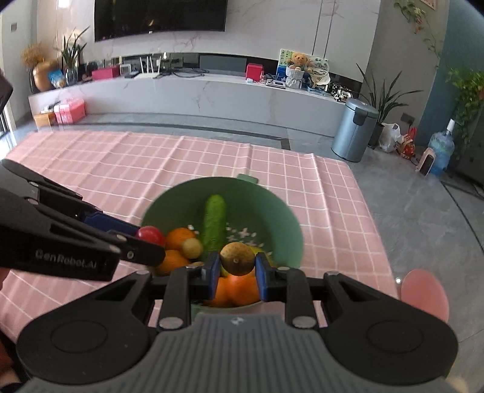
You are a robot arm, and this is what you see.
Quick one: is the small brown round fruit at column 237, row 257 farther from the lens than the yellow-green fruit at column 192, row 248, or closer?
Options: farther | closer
closer
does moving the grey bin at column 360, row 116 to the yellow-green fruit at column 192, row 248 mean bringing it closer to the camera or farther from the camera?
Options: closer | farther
closer
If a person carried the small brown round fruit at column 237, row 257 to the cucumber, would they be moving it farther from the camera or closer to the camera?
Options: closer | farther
farther
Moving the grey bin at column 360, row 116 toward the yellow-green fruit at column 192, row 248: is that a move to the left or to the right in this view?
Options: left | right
left
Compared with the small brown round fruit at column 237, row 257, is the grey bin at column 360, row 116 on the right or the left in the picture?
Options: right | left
right
